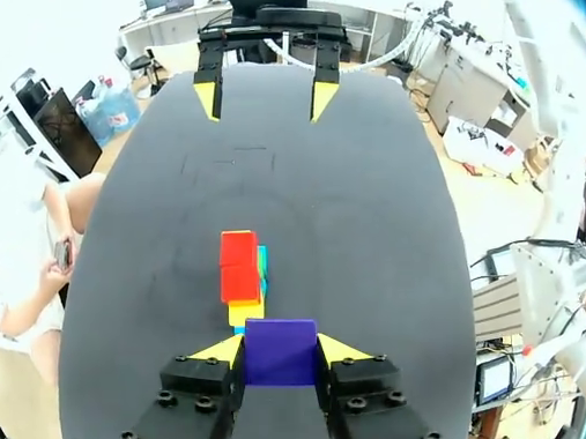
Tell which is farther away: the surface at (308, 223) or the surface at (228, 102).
The surface at (228, 102).
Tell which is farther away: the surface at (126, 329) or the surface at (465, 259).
The surface at (465, 259).
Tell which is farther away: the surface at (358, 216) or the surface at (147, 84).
The surface at (147, 84).
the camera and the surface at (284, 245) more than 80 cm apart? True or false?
False.
